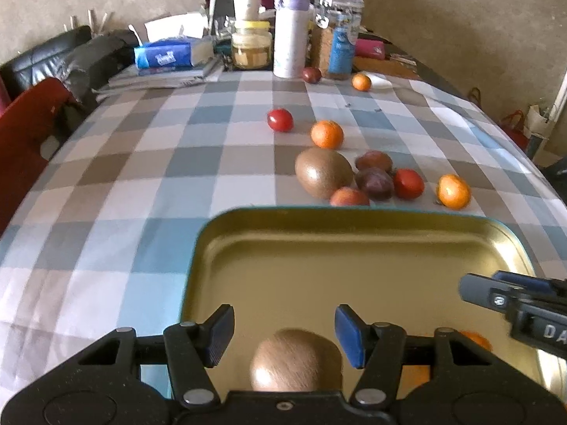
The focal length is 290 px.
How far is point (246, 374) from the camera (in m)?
0.182
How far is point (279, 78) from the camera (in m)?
0.537
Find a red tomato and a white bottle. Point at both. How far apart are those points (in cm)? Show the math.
Red tomato: pixel (280, 119), depth ≈ 36.6 cm
White bottle: pixel (291, 3), depth ≈ 41.3 cm
Difference in the image plane ≈ 28.9 cm
Depth difference = 41.3 - 36.6 = 4.7 cm
Straight-line distance = √(difference in the image plane² + depth difference²) = √(28.9² + 4.7²) = 29.3 cm
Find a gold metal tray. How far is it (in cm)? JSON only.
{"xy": [284, 267], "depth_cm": 24.2}
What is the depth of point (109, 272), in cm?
22.7
